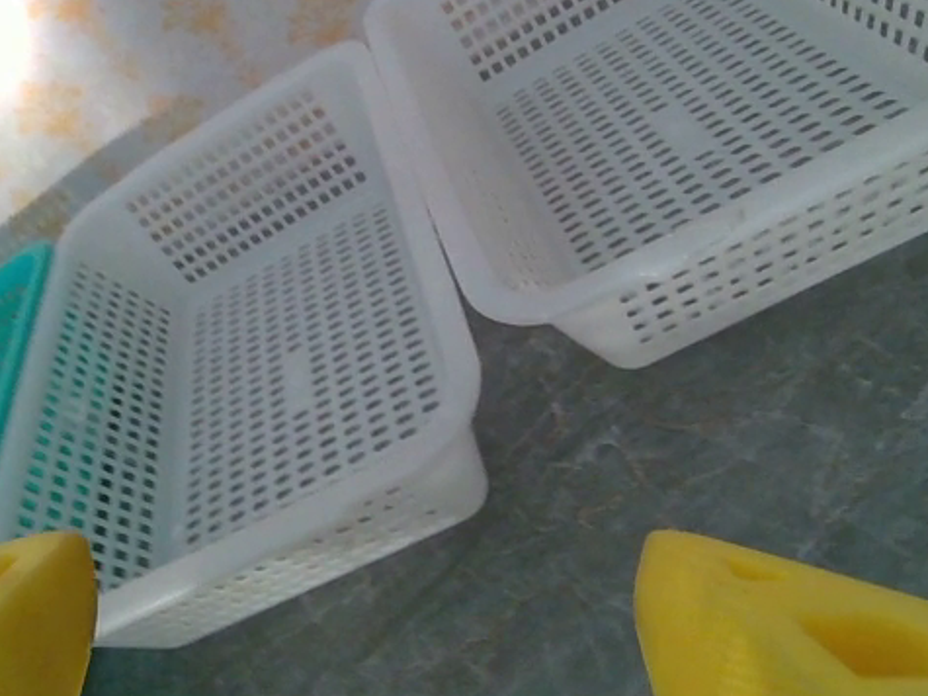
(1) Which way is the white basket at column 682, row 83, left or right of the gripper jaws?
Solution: right
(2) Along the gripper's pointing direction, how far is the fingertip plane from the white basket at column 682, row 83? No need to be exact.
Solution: about 16 in
